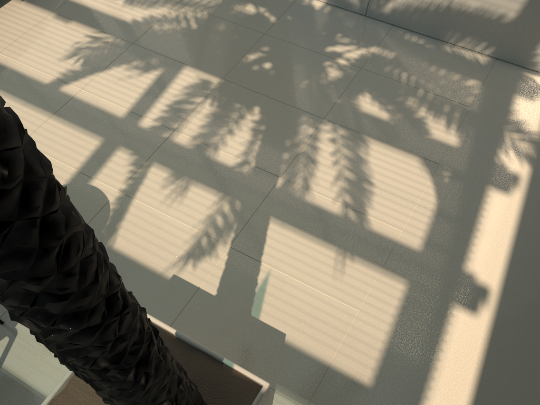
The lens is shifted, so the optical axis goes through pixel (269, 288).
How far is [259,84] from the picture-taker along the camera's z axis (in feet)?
14.9

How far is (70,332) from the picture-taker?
3.52ft

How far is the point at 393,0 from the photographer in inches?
189

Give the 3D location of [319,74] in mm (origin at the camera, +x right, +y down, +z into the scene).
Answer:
(499, -2142, 4603)

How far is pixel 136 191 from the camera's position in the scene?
3936mm

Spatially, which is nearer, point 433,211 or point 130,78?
point 433,211

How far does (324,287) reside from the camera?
3.48 metres

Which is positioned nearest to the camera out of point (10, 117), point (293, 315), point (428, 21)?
point (10, 117)

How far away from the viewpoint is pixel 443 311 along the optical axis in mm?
3370

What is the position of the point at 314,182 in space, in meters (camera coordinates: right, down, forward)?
(0.38, -0.91, 3.95)

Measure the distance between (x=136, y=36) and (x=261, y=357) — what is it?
12.6ft

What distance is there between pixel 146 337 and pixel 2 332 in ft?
8.29

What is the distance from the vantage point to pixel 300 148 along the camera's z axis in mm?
4141

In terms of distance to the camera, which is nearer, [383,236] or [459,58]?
[383,236]

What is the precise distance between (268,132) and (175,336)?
2.40 m

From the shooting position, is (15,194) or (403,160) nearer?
(15,194)

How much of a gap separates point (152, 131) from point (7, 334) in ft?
7.14

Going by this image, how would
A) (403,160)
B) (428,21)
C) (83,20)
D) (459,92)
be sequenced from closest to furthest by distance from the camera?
(403,160), (459,92), (428,21), (83,20)

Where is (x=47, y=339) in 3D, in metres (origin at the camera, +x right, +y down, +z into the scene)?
(-0.52, 0.12, 1.08)

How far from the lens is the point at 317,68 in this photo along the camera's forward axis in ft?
15.2

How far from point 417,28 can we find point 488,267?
2.90 m

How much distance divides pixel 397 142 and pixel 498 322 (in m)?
1.84

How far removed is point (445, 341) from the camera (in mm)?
3265
